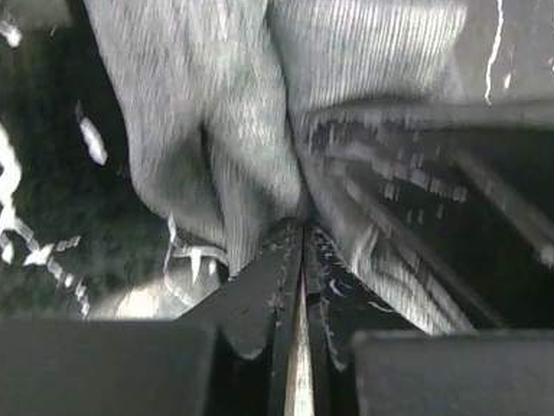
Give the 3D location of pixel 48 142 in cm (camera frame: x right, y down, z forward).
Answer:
(-4.9, -1.4, 12.4)

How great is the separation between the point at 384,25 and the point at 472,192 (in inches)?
1.84

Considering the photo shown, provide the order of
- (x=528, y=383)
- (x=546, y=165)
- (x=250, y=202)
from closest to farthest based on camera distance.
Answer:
(x=528, y=383)
(x=546, y=165)
(x=250, y=202)

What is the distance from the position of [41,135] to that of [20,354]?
0.319ft

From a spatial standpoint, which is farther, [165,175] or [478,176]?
[165,175]

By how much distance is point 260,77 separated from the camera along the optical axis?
0.426 ft

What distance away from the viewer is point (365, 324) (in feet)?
0.271

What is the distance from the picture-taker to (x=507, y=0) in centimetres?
16.6

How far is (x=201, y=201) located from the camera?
140mm

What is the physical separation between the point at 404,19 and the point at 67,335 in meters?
0.114

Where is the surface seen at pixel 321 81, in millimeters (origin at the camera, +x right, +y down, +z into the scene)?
(10, -30, 130)

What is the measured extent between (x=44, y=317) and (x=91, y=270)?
0.59 inches

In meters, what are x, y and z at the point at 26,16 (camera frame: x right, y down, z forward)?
(-0.050, -0.039, 0.113)

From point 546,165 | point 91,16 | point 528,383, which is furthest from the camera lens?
point 91,16

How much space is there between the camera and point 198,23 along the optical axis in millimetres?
122

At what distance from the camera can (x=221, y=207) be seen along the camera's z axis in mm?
142

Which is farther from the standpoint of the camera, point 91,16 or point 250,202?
point 250,202

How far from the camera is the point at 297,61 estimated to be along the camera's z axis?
129mm

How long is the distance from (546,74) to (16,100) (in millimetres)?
163

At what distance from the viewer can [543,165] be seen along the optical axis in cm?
9.5

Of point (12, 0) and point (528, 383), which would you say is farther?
point (12, 0)

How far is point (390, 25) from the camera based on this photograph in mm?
127
